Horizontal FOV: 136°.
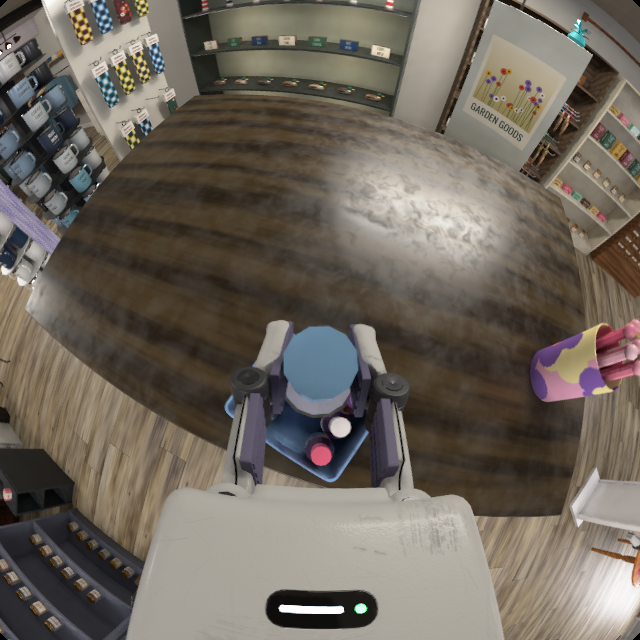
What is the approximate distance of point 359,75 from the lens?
1766mm

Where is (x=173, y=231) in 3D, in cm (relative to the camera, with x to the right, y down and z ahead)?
(-27.6, -16.7, 43.9)

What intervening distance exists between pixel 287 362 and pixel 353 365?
0.027 metres

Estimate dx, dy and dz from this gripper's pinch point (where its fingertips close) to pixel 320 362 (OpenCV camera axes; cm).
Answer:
(0.0, -0.2, -2.7)

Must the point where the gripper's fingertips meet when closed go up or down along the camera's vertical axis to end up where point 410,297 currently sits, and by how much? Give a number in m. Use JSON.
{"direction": "up", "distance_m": 0.054}

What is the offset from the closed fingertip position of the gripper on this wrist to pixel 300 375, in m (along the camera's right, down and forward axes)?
(-0.008, 0.003, -0.029)

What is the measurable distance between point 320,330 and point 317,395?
27mm

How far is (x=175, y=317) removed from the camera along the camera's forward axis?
0.384 m

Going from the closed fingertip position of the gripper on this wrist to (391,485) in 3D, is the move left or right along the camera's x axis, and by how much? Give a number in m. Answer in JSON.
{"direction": "right", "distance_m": 0.022}

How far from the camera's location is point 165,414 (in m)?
0.335

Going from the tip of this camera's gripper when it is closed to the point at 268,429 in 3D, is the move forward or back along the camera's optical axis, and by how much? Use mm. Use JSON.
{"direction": "forward", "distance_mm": 196}

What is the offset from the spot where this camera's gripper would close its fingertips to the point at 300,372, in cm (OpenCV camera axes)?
(-0.8, 0.2, -2.9)

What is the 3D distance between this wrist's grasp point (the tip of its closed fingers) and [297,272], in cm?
29.7

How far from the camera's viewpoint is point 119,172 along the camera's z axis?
0.509 metres

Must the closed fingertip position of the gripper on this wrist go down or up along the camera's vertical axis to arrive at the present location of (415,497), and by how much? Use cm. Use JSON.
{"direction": "down", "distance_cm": 2.8}

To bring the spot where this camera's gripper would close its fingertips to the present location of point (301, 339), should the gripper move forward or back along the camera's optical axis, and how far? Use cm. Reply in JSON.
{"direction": "back", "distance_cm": 2.4}

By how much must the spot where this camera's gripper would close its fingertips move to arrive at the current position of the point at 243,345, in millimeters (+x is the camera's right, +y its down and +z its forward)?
(-109, 17, 239)

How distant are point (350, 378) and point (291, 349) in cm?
2.7

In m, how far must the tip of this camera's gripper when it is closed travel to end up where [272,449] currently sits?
0.256

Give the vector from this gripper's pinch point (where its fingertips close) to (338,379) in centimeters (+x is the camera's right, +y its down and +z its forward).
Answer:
(0.7, 0.5, -2.9)
